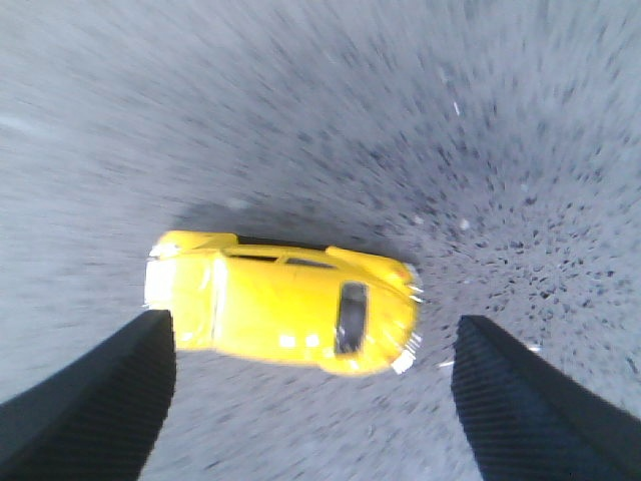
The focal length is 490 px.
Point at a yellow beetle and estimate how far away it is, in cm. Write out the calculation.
Pixel: (335, 308)
Endpoints: (146, 279), (415, 322)
Size in the image = sqrt((415 - 146)**2 + (322 - 279)**2) = 272 px
Actual size ~ 10.0 cm
Depth = focal length * actual size / size in the image = 490 * 10.0 / 272 = 18.0 cm
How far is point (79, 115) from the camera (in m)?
0.234
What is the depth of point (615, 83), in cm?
18.3
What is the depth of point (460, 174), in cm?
19.6
